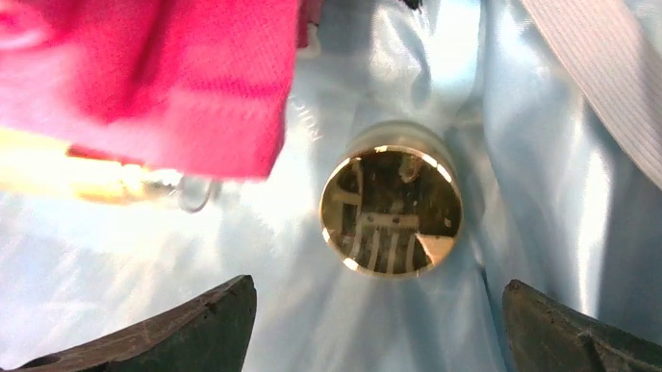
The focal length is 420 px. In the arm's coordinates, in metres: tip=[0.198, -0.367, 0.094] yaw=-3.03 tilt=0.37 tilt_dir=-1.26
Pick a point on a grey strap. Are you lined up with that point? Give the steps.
Grey strap: at (648, 106)
Spot straight below the gripper: (381, 255)
Offset right in the image ≈ 0.072 m
Offset up in the image ≈ 0.065 m
Image right, in the arm's axes = (cos(yaw), sin(yaw)) = (cos(-3.03), sin(-3.03)) = (-0.994, -0.111)
Image up, in the arm's axes = (-sin(yaw), cos(yaw)) = (0.111, -0.994)
Move = offset right × image right + offset up × image up = 0.072 × (-0.994, -0.111) + 0.065 × (0.111, -0.994) = (-0.064, -0.073) m
Goal = tip + move = (0.198, -0.367) + (-0.064, -0.073) = (0.134, -0.440) m
Length of the move = √((-0.064)² + (-0.073)²) = 0.097 m
Lined up (within 0.02 m)? 0.097 ≥ 0.02, so no
